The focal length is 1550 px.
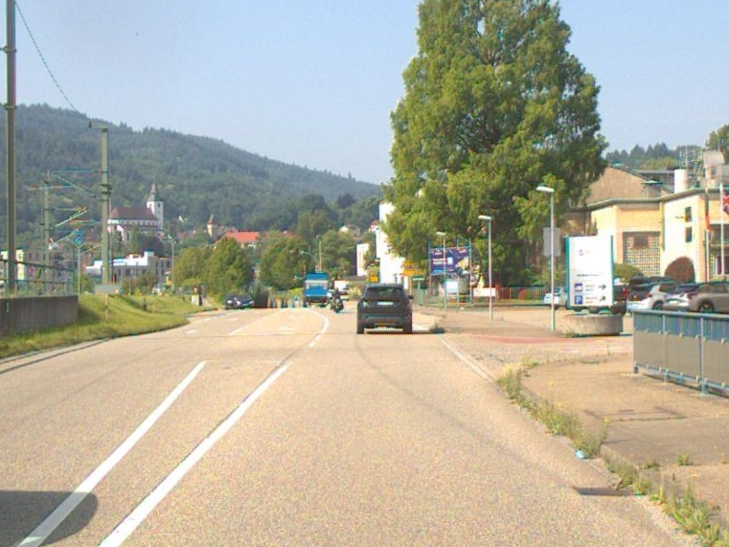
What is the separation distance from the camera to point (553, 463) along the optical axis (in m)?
14.5

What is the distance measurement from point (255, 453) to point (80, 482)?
110 inches

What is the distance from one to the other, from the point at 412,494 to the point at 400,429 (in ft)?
18.8

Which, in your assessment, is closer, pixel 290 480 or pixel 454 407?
pixel 290 480

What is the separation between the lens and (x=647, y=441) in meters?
14.9

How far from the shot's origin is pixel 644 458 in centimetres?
1307

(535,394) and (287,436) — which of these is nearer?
(287,436)

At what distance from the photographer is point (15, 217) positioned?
47.3 meters

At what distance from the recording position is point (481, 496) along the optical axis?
11.9 metres

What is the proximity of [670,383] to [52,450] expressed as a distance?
10359mm

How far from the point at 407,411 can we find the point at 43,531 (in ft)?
34.7

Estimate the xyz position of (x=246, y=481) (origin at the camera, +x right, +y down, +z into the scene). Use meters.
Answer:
(-0.97, 1.64, 12.81)

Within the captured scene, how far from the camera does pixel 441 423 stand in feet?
60.7

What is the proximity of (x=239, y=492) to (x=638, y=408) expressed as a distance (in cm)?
803

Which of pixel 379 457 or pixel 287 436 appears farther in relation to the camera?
pixel 287 436

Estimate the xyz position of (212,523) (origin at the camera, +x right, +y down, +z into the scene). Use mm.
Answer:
(-1030, 1612, 10449)

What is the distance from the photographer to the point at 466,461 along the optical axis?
14.6 metres

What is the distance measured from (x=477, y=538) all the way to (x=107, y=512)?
2756 mm

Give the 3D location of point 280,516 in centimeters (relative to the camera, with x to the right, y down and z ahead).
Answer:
(-59, 161, 1076)

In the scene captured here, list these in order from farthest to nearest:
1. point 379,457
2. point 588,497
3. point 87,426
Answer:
point 87,426 → point 379,457 → point 588,497

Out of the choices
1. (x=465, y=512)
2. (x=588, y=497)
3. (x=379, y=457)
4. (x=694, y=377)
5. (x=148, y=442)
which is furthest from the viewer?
(x=694, y=377)

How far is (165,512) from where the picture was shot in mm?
10871

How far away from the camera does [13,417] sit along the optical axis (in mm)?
18862
